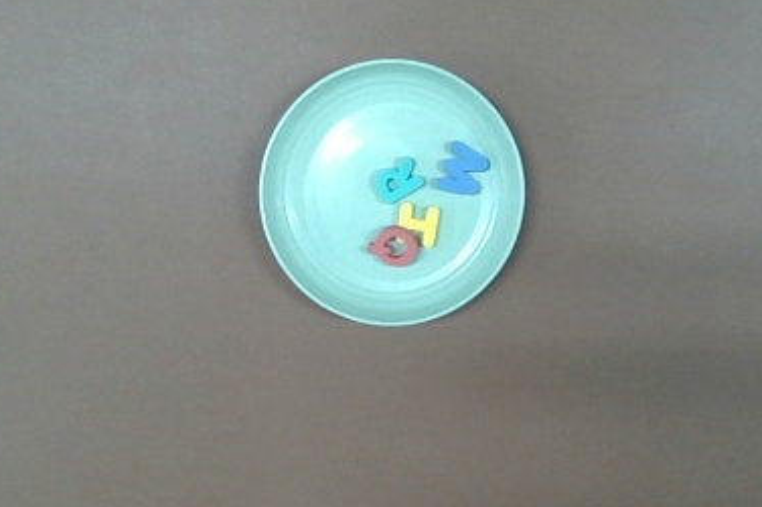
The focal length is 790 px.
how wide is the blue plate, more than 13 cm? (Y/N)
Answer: Y.
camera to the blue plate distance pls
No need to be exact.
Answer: 60 cm.
